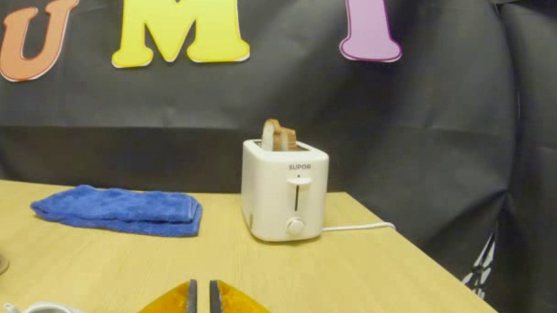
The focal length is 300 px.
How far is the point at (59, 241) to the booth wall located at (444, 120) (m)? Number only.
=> 0.874
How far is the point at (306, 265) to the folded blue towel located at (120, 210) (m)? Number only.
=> 0.357
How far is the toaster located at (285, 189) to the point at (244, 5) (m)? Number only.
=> 0.493
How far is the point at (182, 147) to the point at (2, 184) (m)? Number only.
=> 0.598
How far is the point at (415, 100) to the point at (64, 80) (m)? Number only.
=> 0.903
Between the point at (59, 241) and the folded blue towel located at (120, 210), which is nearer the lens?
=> point at (59, 241)
